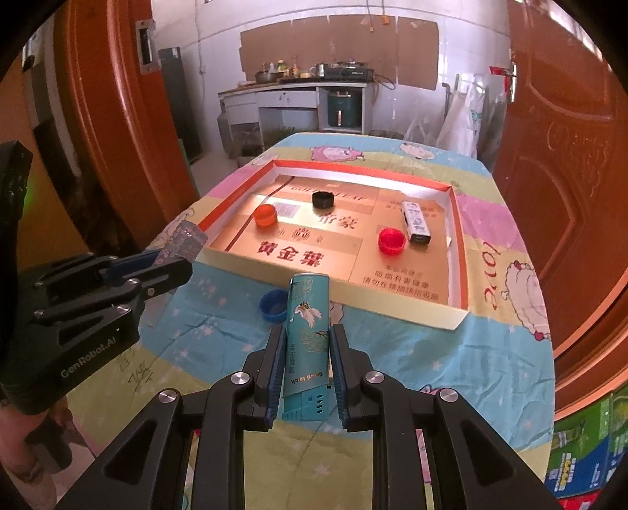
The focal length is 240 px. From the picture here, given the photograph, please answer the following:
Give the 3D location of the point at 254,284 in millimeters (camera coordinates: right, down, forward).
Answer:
(-57, 16, 244)

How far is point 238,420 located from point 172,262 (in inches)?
4.44

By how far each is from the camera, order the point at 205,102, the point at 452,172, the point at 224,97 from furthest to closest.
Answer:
the point at 205,102
the point at 224,97
the point at 452,172

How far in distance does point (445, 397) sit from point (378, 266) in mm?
189

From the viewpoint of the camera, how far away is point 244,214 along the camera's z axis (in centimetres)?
32.2

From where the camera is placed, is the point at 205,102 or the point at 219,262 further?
the point at 205,102

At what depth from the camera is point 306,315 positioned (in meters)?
0.124

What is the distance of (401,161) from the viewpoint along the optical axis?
43.9cm

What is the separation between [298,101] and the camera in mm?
1449

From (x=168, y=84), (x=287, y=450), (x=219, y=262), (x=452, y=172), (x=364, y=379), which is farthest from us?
(x=168, y=84)

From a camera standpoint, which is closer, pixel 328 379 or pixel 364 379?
pixel 364 379

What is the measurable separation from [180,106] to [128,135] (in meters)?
2.693

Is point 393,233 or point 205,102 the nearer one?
point 393,233

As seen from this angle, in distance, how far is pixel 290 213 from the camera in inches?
12.26

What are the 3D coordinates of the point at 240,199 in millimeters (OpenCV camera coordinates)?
(-101, -101, 334)

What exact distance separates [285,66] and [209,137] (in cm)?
129.8

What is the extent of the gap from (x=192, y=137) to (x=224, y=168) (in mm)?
834

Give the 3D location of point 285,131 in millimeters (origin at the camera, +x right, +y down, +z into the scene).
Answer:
(-208, -1216, 1894)

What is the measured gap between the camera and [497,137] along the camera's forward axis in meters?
1.003

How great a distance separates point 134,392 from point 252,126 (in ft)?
6.996

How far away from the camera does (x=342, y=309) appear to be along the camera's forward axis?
21.4 cm

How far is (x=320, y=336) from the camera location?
4.67 inches

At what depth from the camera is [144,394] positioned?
162mm
